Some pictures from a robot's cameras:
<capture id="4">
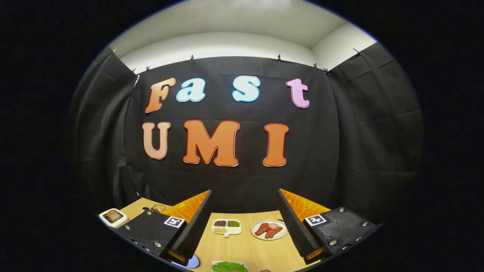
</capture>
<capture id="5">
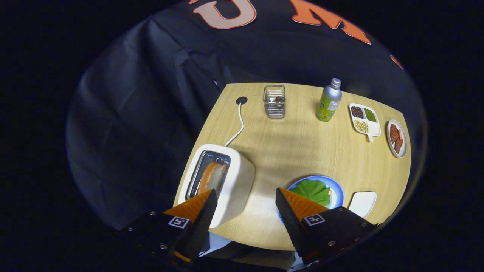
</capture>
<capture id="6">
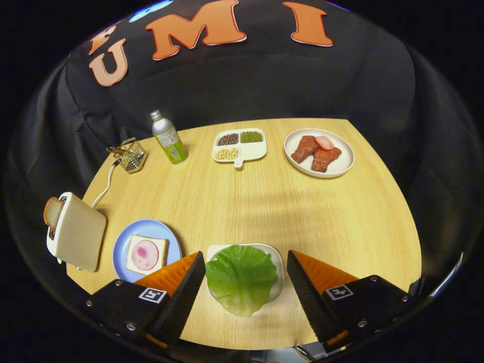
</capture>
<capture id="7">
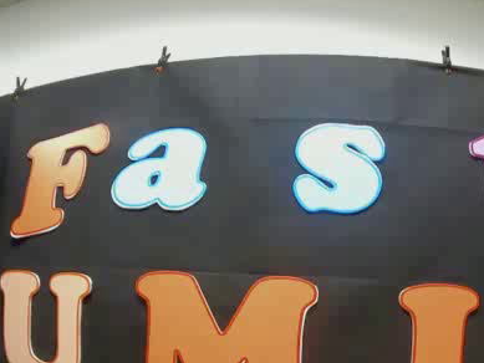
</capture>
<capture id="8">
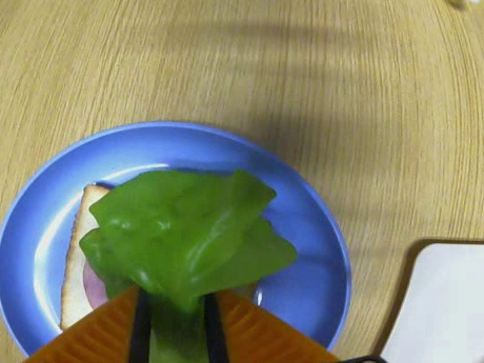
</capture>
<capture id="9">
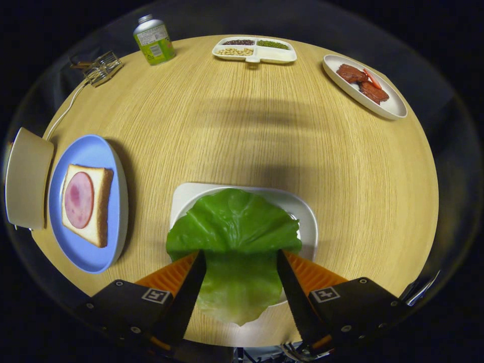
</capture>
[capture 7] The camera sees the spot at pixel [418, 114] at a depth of 82.3 cm.
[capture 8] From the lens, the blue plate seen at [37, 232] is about 19.1 cm away.
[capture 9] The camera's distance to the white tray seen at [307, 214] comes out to 15.5 cm.
